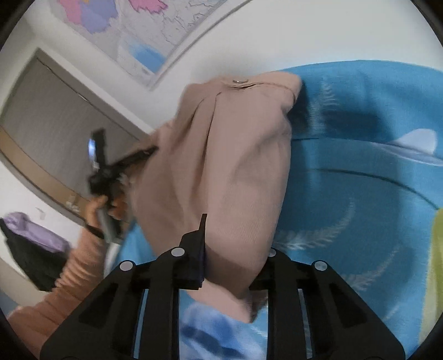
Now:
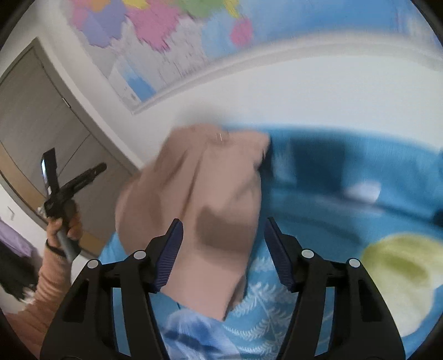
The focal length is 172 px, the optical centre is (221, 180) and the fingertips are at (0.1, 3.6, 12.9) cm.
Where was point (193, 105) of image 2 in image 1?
[206, 59]
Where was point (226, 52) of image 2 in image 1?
out of view
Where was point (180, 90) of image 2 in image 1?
[190, 48]
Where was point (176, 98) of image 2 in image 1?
[187, 57]
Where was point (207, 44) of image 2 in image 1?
out of view
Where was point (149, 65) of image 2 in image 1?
[152, 32]
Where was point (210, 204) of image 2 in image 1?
[226, 161]
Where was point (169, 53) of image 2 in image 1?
[168, 11]
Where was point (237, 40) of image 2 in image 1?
out of view
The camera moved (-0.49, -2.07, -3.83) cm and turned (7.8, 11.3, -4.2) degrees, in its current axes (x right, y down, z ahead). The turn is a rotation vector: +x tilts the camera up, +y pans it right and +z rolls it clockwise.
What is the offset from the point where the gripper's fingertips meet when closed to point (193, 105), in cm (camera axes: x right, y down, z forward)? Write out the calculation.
Match in image 1: (206, 59)
Lens distortion: too large to triangulate
Estimated depth ≈ 23.4 cm
Right of the camera ≈ -4.0 cm
Down from the camera ≈ -11.0 cm
From the fingertips = (right, down, depth) − fingertips = (-4.0, -11.0, 23.4) − (0.1, 3.6, 12.9) = (-4.1, -14.6, 10.5) cm
Between the fingers? no
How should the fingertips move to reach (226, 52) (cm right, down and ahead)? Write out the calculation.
Match in image 1: out of view, so can't triangulate
Estimated depth ≈ 13.1 cm
Right of the camera ≈ 0.5 cm
Down from the camera ≈ -12.1 cm
From the fingertips = (right, down, depth) − fingertips = (0.5, -12.1, 13.1) − (0.1, 3.6, 12.9) = (0.4, -15.7, 0.2) cm
Between the fingers? no
